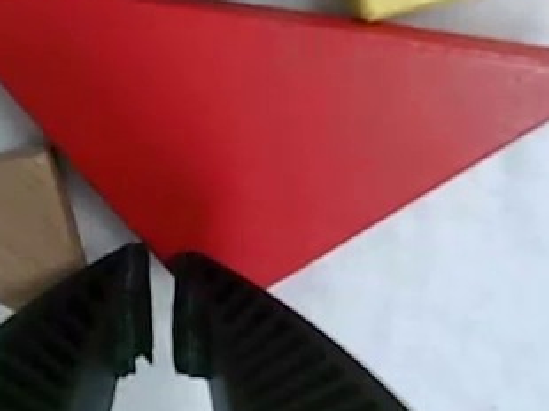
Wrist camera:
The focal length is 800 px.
Question: For the log: distance between the surface at (512, 48) and the surface at (84, 294)? No need to be exact. Tell me briefly.
Answer: 7 centimeters

Question: Quick check: how far is the surface at (101, 243) from the surface at (484, 124)? No need to be exact. Tell me briefly.
Answer: 6 centimeters or so.

Question: Give the depth of the surface at (512, 48) relative to the camera. No need to be exact. Tell me briefly.
Answer: Roughly 11 centimeters from the viewpoint.

